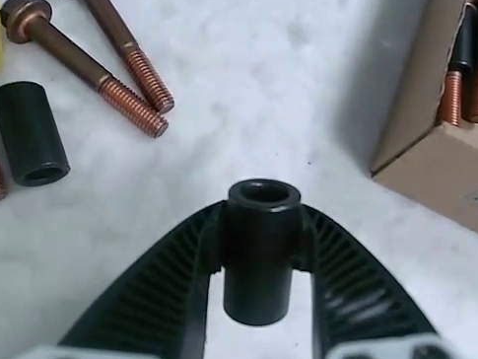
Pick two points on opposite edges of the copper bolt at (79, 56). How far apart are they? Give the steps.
Actual size ≈ 6.1 cm
Edges: (3, 4), (139, 97)
Size in pixels = √((139 - 3)² + (97 - 4)²) = 165 px
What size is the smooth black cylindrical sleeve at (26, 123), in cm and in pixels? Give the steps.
Actual size ≈ 3.6 cm
Edges: (15, 82), (44, 184)
Size in pixels = √((44 - 15)² + (184 - 82)²) = 106 px
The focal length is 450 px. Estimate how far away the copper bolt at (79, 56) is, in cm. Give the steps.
Distance = focal length × actual size / size in pixels = 450 × 6.1 / 165 = 16.6 cm
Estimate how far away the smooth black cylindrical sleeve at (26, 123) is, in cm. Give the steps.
Distance = focal length × actual size / size in pixels = 450 × 3.6 / 106 = 15.3 cm
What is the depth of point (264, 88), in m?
0.190
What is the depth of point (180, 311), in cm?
9.1
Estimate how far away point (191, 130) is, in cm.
17.5
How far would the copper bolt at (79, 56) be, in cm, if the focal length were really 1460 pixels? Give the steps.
Distance = focal length × actual size / size in pixels = 1460 × 6.1 / 165 = 54.0 cm
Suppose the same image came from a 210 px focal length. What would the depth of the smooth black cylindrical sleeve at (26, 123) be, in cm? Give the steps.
Distance = focal length × actual size / size in pixels = 210 × 3.6 / 106 = 7.1 cm
